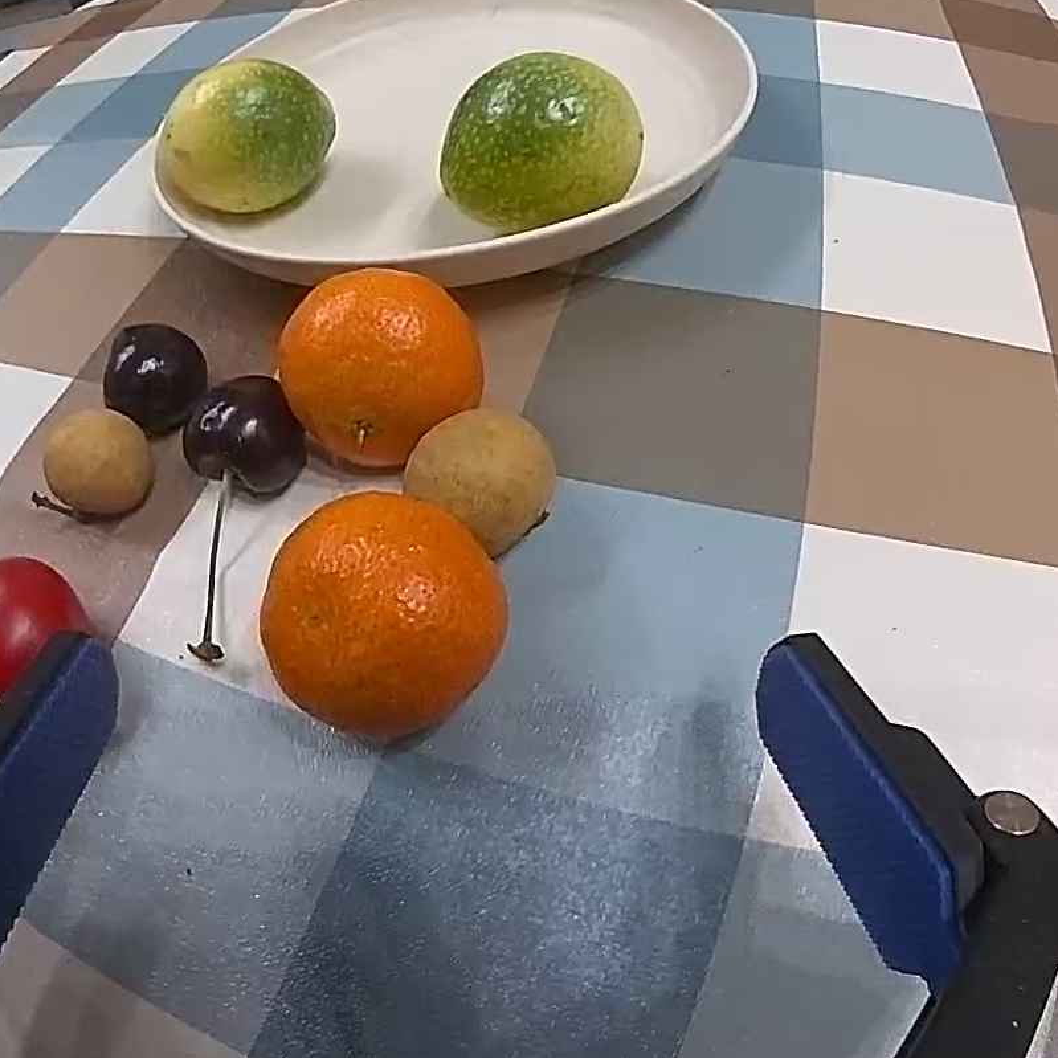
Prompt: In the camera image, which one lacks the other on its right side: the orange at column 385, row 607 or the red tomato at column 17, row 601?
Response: The orange.

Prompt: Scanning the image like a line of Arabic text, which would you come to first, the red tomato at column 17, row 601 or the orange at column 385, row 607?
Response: The orange.

